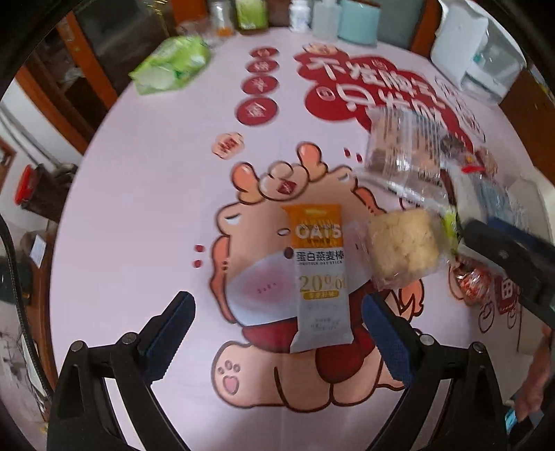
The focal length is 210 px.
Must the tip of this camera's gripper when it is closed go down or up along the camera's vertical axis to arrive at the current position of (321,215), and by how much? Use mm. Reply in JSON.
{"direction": "up", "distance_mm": 51}

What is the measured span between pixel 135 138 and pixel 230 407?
351mm

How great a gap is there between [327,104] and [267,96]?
0.08 meters

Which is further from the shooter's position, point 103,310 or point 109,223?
point 109,223

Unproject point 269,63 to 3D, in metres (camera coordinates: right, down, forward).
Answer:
(-0.012, -0.299, 0.283)

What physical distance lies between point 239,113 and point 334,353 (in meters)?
0.29

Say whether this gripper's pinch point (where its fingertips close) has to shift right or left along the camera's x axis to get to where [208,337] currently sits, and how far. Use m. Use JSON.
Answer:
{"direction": "left", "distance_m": 0.058}

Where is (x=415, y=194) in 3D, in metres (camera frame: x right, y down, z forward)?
(0.135, -0.040, 0.172)

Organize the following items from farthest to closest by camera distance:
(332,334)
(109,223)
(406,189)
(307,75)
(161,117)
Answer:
(307,75) → (161,117) → (109,223) → (406,189) → (332,334)

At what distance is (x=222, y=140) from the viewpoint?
0.23 m

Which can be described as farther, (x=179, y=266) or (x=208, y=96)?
(x=208, y=96)

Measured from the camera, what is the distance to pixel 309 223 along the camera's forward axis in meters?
0.17

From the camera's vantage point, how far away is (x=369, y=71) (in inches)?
11.08

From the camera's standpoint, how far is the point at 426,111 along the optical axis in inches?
9.93

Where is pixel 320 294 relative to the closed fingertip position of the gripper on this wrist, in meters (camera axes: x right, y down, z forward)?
(0.035, 0.011, 0.026)

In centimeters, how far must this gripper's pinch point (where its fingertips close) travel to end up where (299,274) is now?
3.5

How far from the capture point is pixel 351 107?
244mm

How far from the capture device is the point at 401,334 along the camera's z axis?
6.9 cm

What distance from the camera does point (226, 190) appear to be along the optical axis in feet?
0.68

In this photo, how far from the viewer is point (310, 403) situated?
145 millimetres

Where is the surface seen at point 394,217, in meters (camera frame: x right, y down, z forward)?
(0.103, -0.015, 0.164)

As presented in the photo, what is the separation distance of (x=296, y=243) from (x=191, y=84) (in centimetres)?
32.0

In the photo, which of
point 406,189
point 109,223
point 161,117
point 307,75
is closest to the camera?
point 406,189

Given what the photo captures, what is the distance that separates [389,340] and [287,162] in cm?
18.9

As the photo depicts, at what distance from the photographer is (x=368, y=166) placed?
183 millimetres

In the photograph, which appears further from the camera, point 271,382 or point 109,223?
point 109,223

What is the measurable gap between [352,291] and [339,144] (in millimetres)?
160
